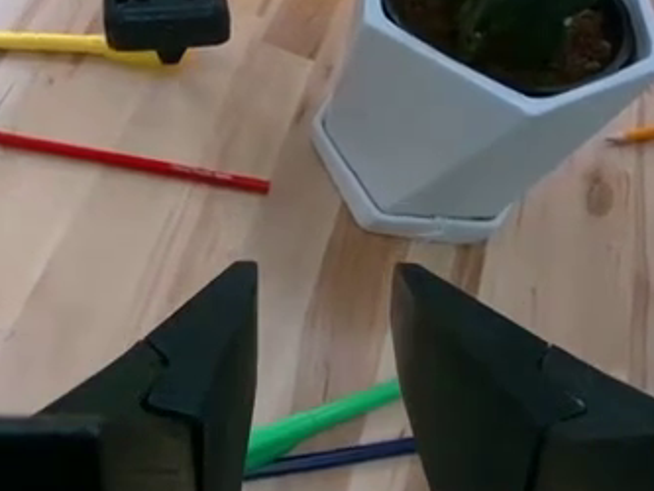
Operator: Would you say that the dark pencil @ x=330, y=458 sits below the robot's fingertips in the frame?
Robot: yes
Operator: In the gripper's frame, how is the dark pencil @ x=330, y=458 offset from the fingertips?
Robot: right 1.4 centimetres, down 16.6 centimetres, forward 13.8 centimetres
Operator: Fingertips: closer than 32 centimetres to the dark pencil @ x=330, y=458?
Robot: yes
